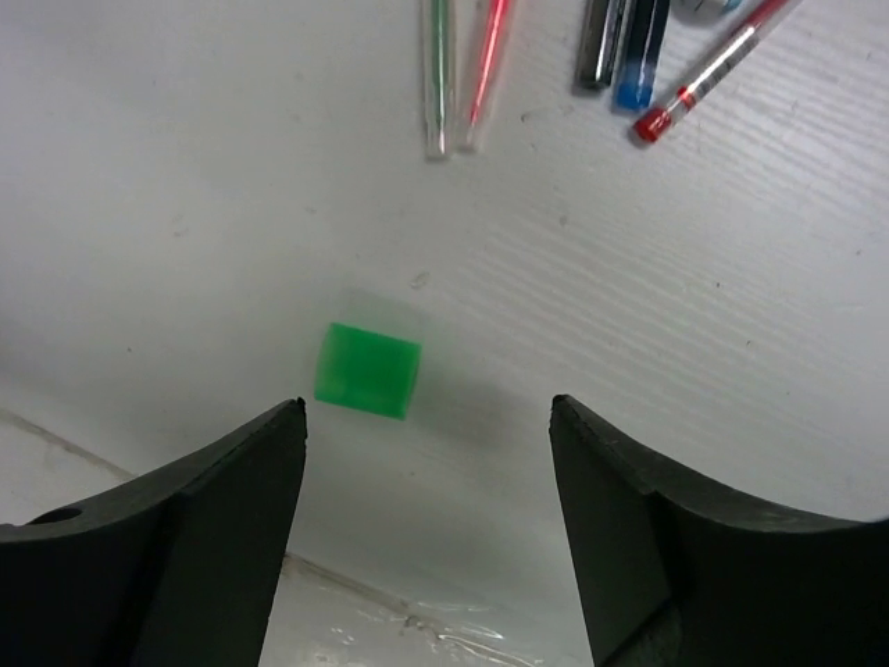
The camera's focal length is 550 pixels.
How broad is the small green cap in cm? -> Approximately 3.4 centimetres
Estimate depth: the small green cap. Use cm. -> Approximately 18.6 centimetres
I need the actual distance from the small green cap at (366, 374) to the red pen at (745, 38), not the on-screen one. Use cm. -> Approximately 14.9 centimetres
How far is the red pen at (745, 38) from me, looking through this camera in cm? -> Approximately 14.9 centimetres
